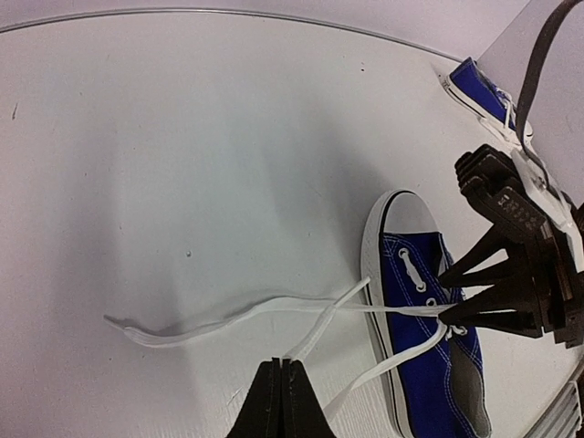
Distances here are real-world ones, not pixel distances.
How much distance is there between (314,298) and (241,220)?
0.303 feet

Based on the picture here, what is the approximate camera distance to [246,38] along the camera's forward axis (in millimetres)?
390

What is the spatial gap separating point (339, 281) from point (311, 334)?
2.20 inches

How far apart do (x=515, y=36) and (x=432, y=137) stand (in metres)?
0.548

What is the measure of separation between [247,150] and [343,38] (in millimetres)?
318

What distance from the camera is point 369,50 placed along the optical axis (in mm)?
478

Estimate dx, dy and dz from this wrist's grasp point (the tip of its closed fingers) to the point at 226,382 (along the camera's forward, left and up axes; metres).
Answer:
(0.113, 0.044, -0.075)

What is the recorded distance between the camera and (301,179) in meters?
0.308

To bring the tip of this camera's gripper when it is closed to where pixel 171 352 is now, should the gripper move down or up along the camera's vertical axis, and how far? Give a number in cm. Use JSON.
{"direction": "down", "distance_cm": 5.2}

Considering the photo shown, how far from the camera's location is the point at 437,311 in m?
0.234

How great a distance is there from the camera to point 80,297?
0.650 ft

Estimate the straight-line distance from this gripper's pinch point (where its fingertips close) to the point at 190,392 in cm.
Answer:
14.7

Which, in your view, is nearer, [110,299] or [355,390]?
[110,299]

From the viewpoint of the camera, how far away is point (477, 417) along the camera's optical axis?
0.179 metres

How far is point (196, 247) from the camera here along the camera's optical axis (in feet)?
0.808

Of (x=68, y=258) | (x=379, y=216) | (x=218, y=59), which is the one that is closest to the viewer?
(x=68, y=258)

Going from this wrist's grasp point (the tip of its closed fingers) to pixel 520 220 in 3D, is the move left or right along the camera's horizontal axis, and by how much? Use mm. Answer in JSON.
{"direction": "right", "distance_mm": 112}

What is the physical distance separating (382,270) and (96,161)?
0.908 feet

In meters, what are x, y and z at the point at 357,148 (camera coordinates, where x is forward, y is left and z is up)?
(0.353, -0.085, 0.076)

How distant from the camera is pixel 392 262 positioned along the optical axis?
259 millimetres

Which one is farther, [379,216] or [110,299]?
[379,216]

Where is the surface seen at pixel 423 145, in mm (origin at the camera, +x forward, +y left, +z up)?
(401, -196, 95)

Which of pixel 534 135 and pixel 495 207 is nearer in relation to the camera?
pixel 495 207

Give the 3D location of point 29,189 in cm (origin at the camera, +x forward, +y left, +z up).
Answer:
(21.5, 23.1, 2.1)

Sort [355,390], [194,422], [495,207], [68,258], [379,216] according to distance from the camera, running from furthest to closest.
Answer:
[379,216], [355,390], [68,258], [194,422], [495,207]

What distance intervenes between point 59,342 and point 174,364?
0.092 m

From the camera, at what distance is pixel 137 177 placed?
0.255 m
